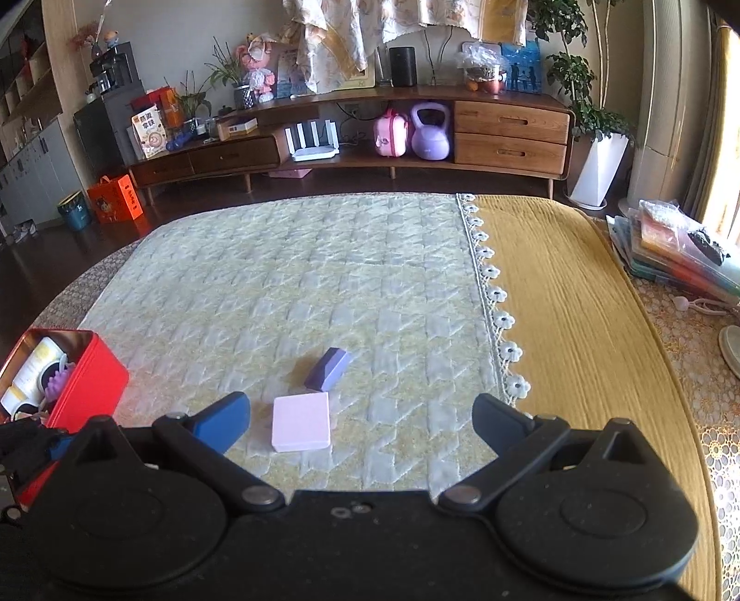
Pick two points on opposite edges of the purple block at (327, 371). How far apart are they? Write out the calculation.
Physical size: about 3.8 cm
Edge pixels: (314, 390), (343, 350)
Size in pixels = sqrt((343 - 314)^2 + (390 - 350)^2) = 49 px
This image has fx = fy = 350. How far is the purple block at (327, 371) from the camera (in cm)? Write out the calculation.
Distance = focal length * physical size / size in pixels = 350 * 3.8 / 49 = 27.1 cm
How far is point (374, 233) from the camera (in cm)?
41.6
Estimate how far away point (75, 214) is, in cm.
192.9
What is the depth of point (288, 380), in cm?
27.3
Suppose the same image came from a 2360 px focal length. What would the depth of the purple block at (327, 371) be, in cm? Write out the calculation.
Distance = focal length * physical size / size in pixels = 2360 * 3.8 / 49 = 183.0 cm
